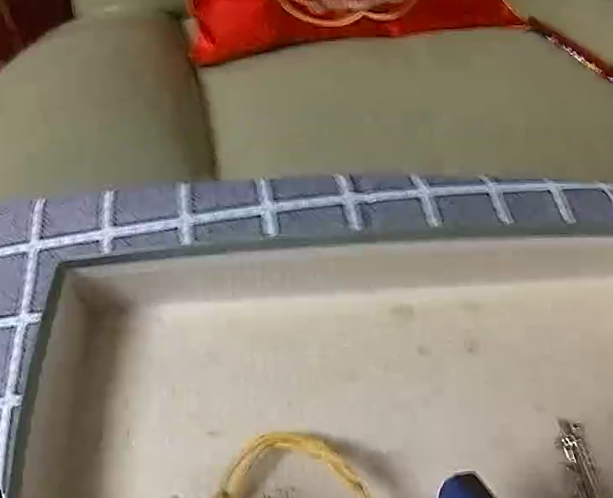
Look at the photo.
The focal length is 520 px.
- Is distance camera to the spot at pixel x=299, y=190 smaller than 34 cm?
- Yes.
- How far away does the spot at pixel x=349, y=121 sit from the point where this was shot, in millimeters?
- It's 464 mm away.
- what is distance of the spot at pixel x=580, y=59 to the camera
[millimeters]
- 526 mm or so.
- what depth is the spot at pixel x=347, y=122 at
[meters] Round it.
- I'd estimate 0.46 m.
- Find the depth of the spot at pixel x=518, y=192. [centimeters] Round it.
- Approximately 26 cm.
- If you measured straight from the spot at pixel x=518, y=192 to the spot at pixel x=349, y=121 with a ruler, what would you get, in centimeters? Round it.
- Close to 23 cm.
